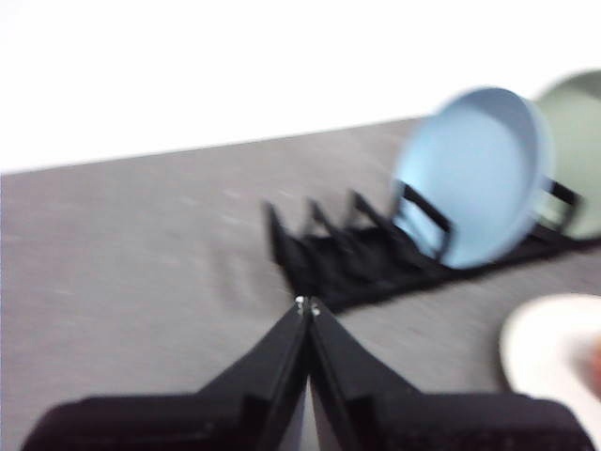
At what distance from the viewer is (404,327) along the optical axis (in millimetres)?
428

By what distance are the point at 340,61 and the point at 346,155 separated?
198 millimetres

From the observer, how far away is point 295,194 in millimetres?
656

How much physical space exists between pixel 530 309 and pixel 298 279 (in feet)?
0.74

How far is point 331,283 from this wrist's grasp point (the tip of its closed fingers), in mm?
325

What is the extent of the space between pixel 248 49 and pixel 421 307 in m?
0.55

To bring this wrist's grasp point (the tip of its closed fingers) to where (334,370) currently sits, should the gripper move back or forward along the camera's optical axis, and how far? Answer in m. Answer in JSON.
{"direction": "back", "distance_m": 0.037}

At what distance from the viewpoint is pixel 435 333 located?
422 millimetres

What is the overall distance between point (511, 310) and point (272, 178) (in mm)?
408

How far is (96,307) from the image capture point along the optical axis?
1.496ft

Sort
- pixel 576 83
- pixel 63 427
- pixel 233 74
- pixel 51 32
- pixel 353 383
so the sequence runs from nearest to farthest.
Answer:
pixel 63 427 < pixel 353 383 < pixel 576 83 < pixel 51 32 < pixel 233 74

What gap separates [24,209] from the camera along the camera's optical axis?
0.63 meters

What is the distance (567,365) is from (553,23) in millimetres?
849

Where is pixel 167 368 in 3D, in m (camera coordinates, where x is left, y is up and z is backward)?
(0.128, -0.130, -0.390)

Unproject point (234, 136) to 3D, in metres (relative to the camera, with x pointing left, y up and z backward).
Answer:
(0.144, 0.176, -0.836)

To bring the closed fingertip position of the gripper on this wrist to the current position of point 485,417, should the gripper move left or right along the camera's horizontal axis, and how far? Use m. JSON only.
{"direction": "right", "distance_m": 0.021}

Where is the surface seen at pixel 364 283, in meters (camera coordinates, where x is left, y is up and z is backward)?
(-0.061, -0.061, -0.455)

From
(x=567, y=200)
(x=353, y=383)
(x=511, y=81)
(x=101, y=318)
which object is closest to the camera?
(x=353, y=383)

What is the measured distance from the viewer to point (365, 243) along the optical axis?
517 millimetres

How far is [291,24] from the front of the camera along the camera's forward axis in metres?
0.76

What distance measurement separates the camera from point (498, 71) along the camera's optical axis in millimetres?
951

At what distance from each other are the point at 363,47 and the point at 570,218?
504 millimetres

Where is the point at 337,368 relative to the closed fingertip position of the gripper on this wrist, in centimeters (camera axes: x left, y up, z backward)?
(-0.5, 0.1, 3.6)

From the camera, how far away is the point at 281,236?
1.410 feet

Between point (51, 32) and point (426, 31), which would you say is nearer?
point (51, 32)

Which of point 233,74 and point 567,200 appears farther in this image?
point 233,74
